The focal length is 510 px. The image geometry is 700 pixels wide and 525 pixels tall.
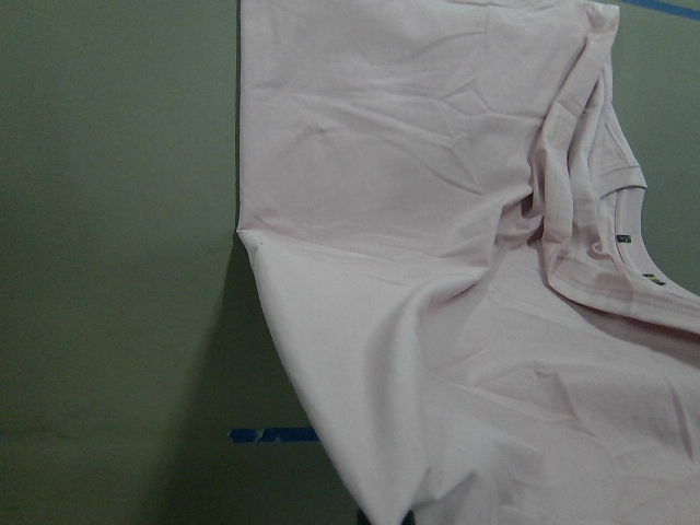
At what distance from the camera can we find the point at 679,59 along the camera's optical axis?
486mm

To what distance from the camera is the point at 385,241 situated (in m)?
0.399

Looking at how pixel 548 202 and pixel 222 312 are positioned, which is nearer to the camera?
pixel 222 312

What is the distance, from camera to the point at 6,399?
333 millimetres

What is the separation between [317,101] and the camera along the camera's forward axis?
0.391m

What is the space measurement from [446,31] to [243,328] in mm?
293

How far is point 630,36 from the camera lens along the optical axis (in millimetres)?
472

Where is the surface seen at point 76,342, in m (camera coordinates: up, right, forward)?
(-0.053, -0.187, 0.346)

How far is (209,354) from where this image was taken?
365mm

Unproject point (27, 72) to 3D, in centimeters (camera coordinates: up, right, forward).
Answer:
(13.1, -22.0, 34.5)

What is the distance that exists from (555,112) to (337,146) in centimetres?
20.1

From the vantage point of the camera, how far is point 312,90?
1.282 ft

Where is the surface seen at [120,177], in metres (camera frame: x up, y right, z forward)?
(0.062, -0.161, 0.357)

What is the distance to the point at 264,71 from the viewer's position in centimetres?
38.2

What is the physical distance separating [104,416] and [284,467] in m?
0.131

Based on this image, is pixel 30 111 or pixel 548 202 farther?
pixel 548 202

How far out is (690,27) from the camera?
1.611 feet

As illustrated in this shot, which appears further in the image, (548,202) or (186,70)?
(548,202)

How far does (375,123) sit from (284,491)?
0.288m

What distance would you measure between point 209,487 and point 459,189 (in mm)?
296

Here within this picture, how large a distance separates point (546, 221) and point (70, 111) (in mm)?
378
